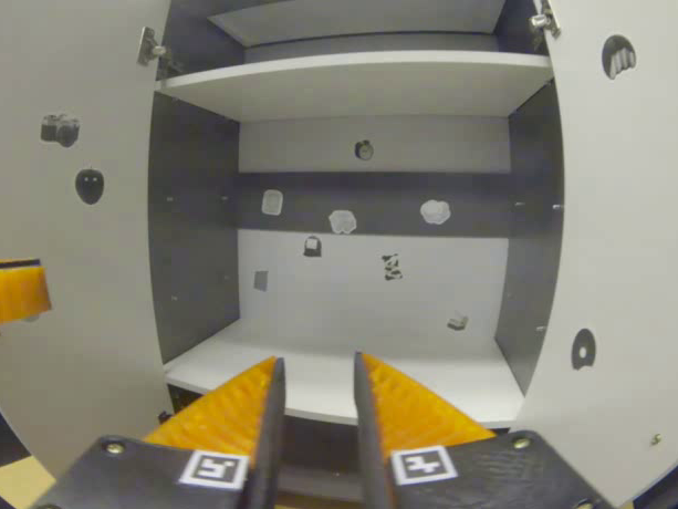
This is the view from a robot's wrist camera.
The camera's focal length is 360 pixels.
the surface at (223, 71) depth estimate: 31 cm
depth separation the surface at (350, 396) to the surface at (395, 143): 13 cm
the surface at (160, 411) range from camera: 34 cm
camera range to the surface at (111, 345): 28 cm
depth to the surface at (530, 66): 24 cm
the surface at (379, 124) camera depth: 47 cm
